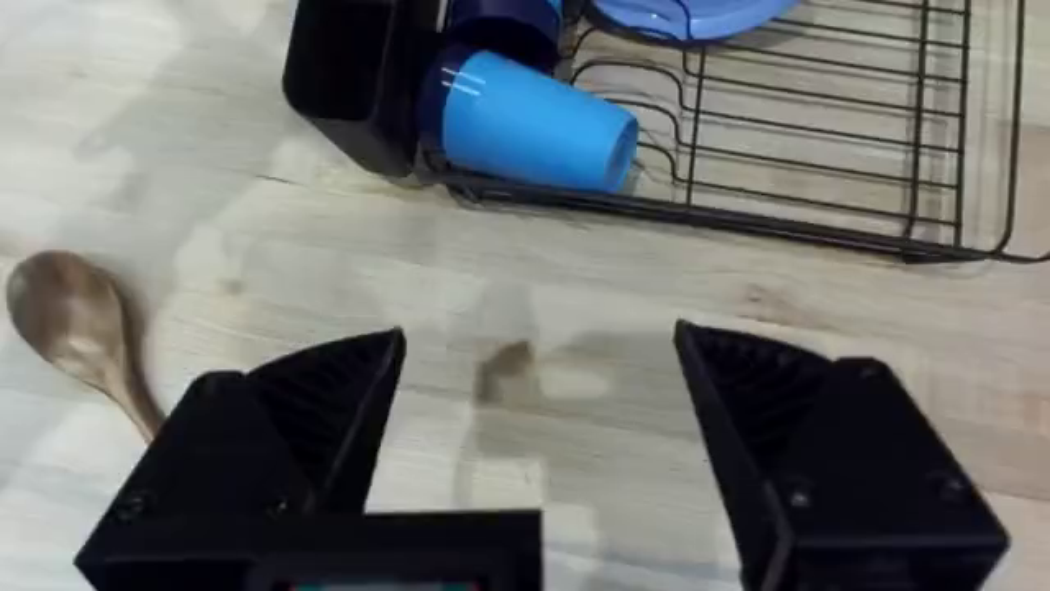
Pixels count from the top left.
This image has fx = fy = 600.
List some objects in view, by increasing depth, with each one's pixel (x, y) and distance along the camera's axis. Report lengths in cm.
1. blue cup: [488, 112]; 35.0 cm
2. black utensil holder: [353, 68]; 38.4 cm
3. wooden spoon: [68, 309]; 42.2 cm
4. black wire dish rack: [886, 127]; 45.1 cm

